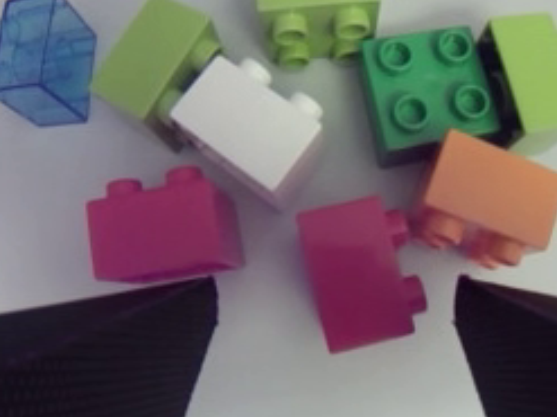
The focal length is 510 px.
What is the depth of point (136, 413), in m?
0.071
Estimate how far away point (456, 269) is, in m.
0.139
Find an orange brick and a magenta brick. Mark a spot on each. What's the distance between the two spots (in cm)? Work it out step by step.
Orange brick: at (492, 199), depth: about 11.2 cm
Magenta brick: at (364, 273), depth: about 10.8 cm
Difference in the image plane: about 3.3 cm
Depth difference = 11.2 - 10.8 = 0.4 cm
Distance = sqrt(difference in the image plane^2 + depth difference^2) = sqrt(3.3^2 + 0.4^2) = 3.3 cm
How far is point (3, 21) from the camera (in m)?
0.123
